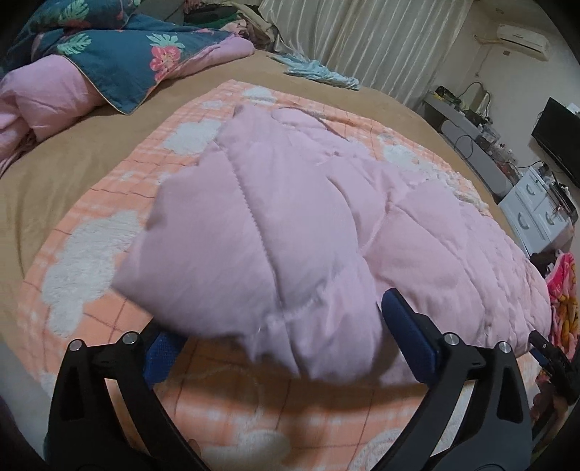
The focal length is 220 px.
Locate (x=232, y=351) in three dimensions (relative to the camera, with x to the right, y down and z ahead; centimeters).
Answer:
(-4.6, 9.8, 15.8)

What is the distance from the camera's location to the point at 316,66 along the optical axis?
962 mm

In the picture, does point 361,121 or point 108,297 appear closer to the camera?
point 108,297

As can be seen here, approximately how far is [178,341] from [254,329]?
36 millimetres

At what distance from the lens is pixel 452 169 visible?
67.0 cm

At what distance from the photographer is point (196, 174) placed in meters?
0.097

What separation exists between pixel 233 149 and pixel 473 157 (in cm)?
215.9

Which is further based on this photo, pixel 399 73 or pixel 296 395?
pixel 399 73

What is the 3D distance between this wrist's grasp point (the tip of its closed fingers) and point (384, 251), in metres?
0.067

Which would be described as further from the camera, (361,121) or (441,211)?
(361,121)

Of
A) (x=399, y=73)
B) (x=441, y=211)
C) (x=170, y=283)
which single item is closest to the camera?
(x=170, y=283)

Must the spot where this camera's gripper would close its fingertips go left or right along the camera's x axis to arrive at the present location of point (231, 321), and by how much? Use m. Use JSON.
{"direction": "left", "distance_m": 0.022}

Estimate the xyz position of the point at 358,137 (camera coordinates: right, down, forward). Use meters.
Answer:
(0.183, -0.248, 0.536)

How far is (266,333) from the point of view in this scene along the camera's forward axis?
0.086 m

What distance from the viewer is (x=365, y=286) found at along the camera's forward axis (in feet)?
0.373

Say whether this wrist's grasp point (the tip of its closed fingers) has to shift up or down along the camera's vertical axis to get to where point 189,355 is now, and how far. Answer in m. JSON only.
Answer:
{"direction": "down", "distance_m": 0.065}

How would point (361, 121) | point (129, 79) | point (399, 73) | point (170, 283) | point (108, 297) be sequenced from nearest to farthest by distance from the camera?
point (170, 283) → point (108, 297) → point (129, 79) → point (361, 121) → point (399, 73)

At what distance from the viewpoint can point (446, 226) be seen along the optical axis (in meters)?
0.159

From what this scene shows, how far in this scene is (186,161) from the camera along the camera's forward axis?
0.280 metres

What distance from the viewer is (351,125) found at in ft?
1.874

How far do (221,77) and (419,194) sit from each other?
2.372ft

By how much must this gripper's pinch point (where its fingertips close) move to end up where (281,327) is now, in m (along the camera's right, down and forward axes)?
(-0.003, 0.006, -0.043)

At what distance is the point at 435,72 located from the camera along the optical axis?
5.985 ft

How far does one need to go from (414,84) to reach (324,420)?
3.116 metres

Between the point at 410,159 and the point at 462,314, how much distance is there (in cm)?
55.3

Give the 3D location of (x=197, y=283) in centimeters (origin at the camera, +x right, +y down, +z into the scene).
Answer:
(-3.4, 1.9, 7.6)

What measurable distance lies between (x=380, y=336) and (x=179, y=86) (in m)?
0.699
